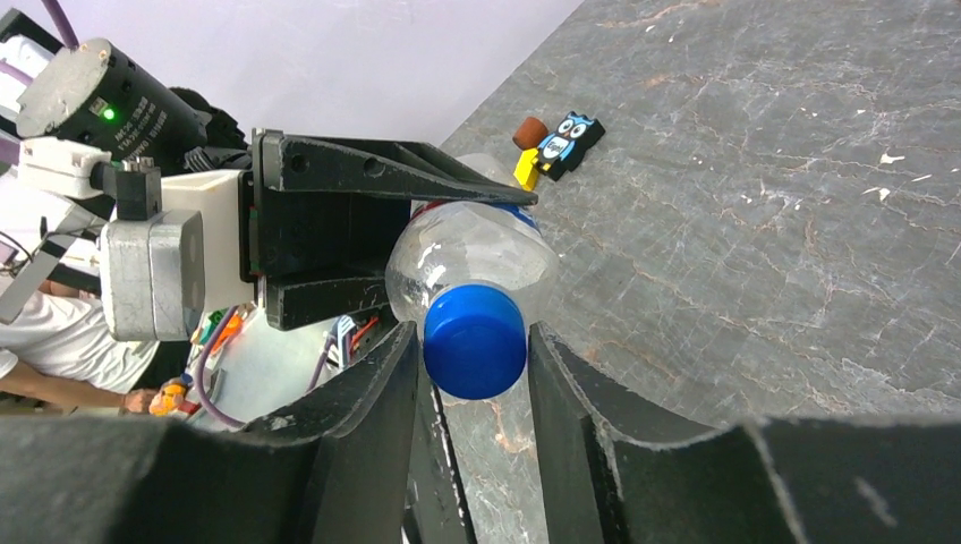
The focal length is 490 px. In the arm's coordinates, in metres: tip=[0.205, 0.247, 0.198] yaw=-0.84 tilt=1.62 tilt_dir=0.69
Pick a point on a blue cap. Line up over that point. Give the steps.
Blue cap: at (475, 333)
Where the gripper would land: (698, 494)
Offset right in the image: about 0.008 m, after correcting for the viewing angle (in raw pixels, the point is left of the landing spot)
Offset up in the image: about -0.010 m, after correcting for the viewing angle (in raw pixels, the point is above the landing spot)
Image right, in the arm's axes = (cos(yaw), sin(yaw)) = (cos(-0.84), sin(-0.84)) = (0.667, -0.745)
Image up, in the arm's axes = (-sin(yaw), cos(yaw)) = (0.745, 0.667)
Move = offset right * image right + offset up * image up = 0.008 * (0.667, -0.745) + (-0.010) * (0.745, 0.667) = (-0.002, -0.013) m
Target = tip + move = (0.205, 0.247) + (-0.002, -0.013) = (0.203, 0.234) m
Length of the move = sqrt((-0.002)^2 + (-0.013)^2) = 0.013 m
Already lined up (within 0.02 m)? 0.013 < 0.02, so yes
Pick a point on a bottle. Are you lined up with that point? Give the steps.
Bottle: at (475, 265)
Where the gripper would land: (698, 494)
Offset right in the image: about -0.005 m
Offset up in the image: about 0.034 m
Image right, in the arm's axes = (cos(yaw), sin(yaw)) = (cos(-0.84), sin(-0.84)) = (0.667, -0.745)
Image up, in the arm's axes = (-sin(yaw), cos(yaw)) = (0.745, 0.667)
Move = offset right * image right + offset up * image up = -0.005 * (0.667, -0.745) + 0.034 * (0.745, 0.667) = (0.022, 0.026) m
Target = tip + move = (0.205, 0.247) + (0.022, 0.026) = (0.227, 0.273) m
Length of the move = sqrt(0.022^2 + 0.026^2) = 0.034 m
Lined up (within 0.02 m)? 0.034 >= 0.02, so no
